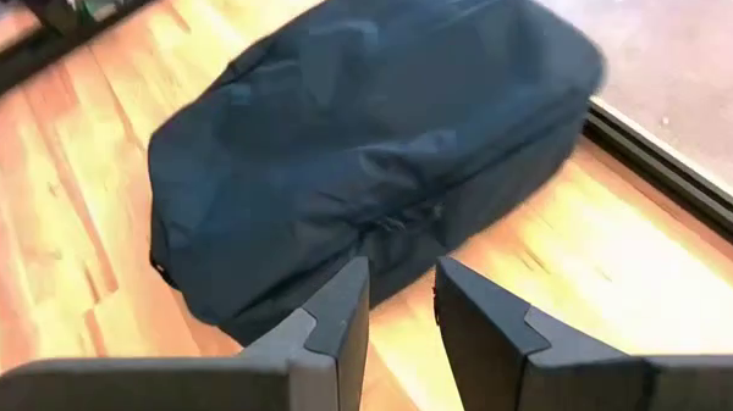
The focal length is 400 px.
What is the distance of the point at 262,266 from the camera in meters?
0.29

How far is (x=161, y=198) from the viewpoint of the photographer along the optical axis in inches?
14.11

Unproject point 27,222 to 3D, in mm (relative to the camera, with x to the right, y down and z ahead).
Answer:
(-402, 20, 468)

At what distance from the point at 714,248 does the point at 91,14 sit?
814 millimetres

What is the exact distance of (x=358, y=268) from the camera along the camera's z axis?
0.10m

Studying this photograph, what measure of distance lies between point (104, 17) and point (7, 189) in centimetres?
28.8

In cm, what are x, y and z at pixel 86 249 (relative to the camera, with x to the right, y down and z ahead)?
(-31.0, 4.9, 43.6)

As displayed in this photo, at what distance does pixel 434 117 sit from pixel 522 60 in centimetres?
7.7

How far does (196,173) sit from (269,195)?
10.6 cm

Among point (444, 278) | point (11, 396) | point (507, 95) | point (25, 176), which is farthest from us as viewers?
point (25, 176)

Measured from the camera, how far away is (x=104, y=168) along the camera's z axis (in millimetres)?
482

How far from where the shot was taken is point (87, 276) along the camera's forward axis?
1.377 ft

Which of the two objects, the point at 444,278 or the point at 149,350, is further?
the point at 149,350

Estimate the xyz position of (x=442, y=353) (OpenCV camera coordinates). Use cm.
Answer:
(6.2, 11.9, 31.7)

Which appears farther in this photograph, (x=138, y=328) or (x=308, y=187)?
(x=138, y=328)

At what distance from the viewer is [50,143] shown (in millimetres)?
520

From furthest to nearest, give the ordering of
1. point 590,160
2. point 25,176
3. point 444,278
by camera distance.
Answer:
point 25,176
point 590,160
point 444,278

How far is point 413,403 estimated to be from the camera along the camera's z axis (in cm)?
30.6

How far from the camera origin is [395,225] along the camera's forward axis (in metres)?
0.30

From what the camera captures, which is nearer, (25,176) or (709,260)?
(709,260)

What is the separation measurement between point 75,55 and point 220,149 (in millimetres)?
403

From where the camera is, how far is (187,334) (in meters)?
0.37

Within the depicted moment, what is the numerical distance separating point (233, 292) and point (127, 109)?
368 millimetres
